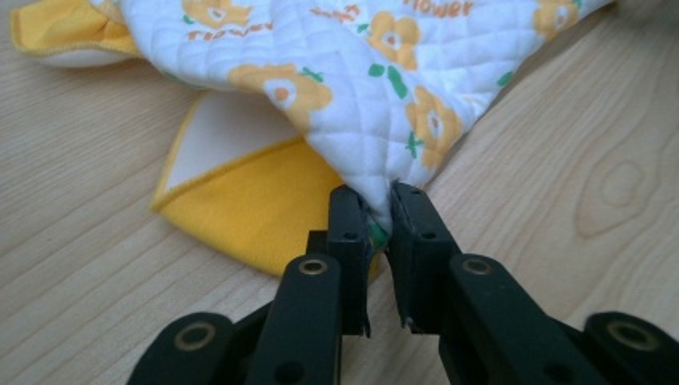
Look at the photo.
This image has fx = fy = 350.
How far away from the viewer does the point at (186, 239) sit in centimeters?
The depth is 11.7 cm.
Of the point at (428, 361) and the point at (646, 106), which has the smaller depth?
The point at (428, 361) sits closer.
What's the depth of the point at (149, 84) in this frame in centimeters?
It's roughly 14.8 cm from the lens.
Depth to the point at (332, 24), please. Answer in centimeters.
About 10.1 cm from the camera.
Is the point at (452, 331) less than 3 cm from the camera? Yes or no?
no
